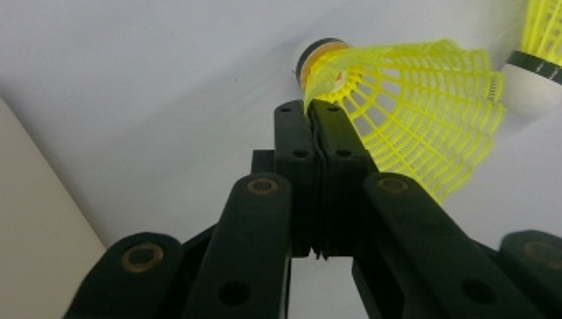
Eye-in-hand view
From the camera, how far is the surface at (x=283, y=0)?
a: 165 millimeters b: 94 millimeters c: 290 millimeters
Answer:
a: 165 millimeters
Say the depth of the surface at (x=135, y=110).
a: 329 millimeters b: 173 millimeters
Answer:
b: 173 millimeters
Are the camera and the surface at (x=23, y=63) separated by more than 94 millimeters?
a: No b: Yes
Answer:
b: Yes
